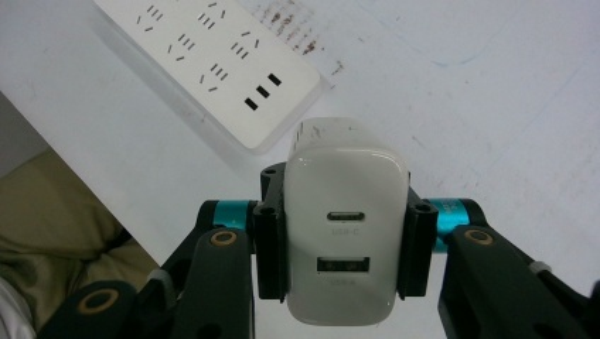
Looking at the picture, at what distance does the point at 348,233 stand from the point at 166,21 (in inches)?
10.72

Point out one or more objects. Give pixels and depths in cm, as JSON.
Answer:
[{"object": "white USB charger", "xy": [345, 239], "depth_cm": 8.1}, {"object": "white power strip", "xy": [212, 67], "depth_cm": 26.0}]

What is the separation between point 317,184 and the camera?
77 mm

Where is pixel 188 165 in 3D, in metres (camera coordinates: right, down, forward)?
(-0.101, -0.003, 0.282)

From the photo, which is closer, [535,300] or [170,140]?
[535,300]

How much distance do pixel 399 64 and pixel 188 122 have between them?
0.200m

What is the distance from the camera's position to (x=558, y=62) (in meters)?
0.263

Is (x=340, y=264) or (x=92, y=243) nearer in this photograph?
(x=340, y=264)

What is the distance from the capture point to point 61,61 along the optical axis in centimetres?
30.7

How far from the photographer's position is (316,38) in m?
0.285

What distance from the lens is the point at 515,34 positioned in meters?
0.269

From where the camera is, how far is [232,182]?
0.907 ft

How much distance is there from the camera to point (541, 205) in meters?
0.251

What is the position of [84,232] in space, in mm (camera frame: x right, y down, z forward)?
(-313, 92, 443)

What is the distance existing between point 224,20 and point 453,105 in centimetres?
21.2

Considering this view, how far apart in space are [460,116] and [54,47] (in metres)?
0.398

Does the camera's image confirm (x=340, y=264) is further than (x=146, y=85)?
No

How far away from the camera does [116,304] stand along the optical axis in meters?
0.053
